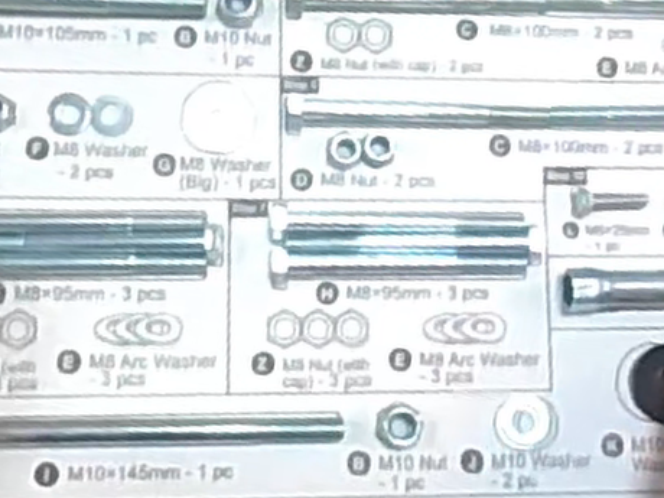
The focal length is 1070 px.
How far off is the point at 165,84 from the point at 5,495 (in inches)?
6.61

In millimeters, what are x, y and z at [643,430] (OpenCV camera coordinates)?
(123, 72, 420)

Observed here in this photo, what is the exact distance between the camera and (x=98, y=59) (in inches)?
16.73

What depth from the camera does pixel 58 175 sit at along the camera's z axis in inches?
16.45

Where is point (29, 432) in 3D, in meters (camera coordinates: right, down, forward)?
(-0.112, 0.068, 0.403)

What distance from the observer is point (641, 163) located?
0.434 meters

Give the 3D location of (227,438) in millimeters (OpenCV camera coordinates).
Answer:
(-40, 72, 411)

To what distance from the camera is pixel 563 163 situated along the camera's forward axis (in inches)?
17.01

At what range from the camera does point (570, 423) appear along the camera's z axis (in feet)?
1.373

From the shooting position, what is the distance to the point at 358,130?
0.427 m

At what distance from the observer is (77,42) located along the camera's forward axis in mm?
425

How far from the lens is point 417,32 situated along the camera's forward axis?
0.434 meters

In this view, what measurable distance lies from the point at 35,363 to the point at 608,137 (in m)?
0.243

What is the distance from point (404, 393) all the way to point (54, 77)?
184 mm

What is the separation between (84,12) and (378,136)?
127mm

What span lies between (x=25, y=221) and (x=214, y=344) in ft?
0.281

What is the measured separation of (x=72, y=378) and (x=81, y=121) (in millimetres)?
99

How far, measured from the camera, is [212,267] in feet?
1.369
